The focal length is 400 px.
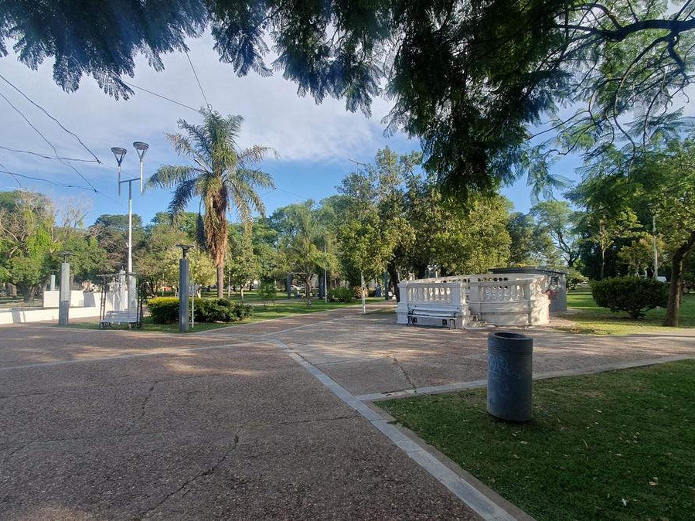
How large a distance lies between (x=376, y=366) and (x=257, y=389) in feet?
8.26

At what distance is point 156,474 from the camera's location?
3.30m

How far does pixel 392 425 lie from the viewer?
172 inches

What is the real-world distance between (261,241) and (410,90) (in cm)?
5847

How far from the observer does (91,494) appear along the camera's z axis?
300 cm

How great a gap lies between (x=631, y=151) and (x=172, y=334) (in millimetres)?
13409

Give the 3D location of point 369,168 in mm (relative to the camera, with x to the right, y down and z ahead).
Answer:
(1333, -5505, 23659)

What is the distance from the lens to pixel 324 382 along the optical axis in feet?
20.9

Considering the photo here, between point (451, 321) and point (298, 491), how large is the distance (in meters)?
10.9

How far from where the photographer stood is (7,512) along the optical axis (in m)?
2.76

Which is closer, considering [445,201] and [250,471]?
[250,471]

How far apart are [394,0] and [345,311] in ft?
71.7

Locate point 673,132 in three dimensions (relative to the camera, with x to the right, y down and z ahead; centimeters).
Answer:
(393, -154, 482)

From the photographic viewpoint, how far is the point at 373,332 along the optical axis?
12.8 metres

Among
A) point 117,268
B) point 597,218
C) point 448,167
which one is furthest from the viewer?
point 117,268

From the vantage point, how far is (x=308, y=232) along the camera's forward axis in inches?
1753

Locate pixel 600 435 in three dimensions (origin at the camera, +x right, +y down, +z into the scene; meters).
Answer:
(2.55, 1.77, 4.02)

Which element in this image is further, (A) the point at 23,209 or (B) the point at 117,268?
(B) the point at 117,268

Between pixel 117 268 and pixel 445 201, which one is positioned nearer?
pixel 445 201

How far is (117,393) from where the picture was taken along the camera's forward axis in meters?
5.81

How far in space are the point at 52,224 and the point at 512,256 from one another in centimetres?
4467

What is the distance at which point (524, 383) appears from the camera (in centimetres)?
431

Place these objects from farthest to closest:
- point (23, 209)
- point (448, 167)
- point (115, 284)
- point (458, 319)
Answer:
point (23, 209)
point (115, 284)
point (458, 319)
point (448, 167)
